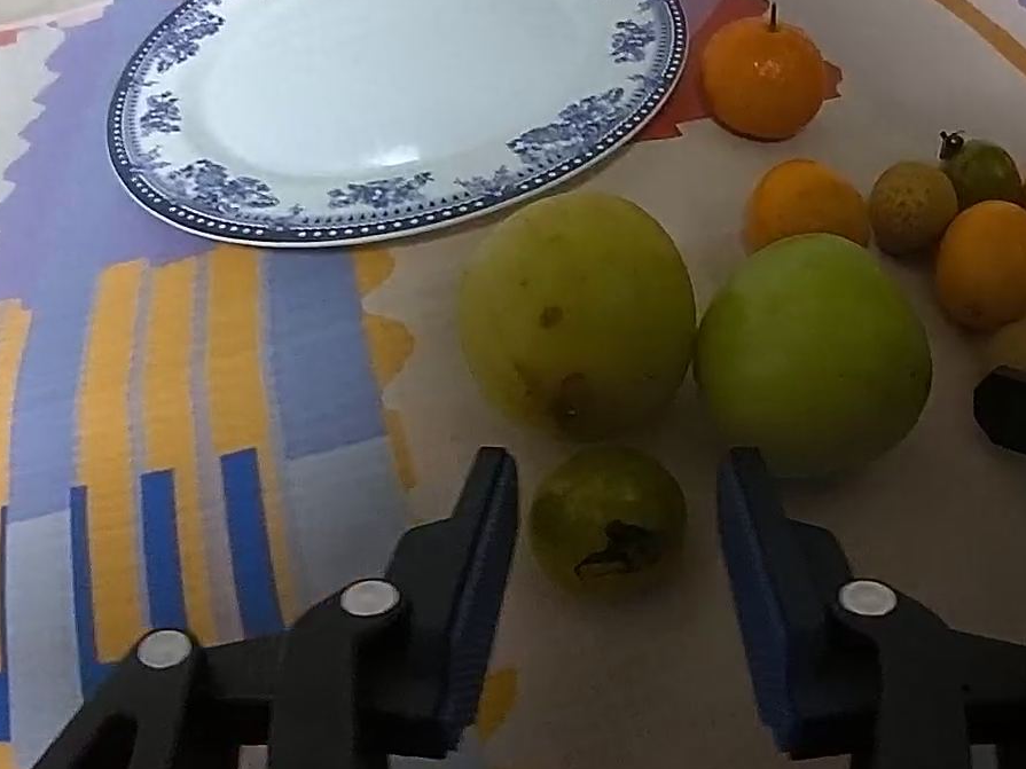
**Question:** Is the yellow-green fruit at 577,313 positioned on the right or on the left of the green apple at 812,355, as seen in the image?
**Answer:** left

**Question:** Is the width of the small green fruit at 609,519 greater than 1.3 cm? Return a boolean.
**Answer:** true

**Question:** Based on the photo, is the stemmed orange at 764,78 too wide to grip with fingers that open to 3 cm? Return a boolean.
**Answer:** true

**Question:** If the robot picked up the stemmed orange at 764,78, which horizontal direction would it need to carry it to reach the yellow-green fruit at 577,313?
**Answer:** left

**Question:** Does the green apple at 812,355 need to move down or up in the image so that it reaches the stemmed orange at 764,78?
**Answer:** up

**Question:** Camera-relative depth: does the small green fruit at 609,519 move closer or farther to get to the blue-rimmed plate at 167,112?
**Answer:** farther

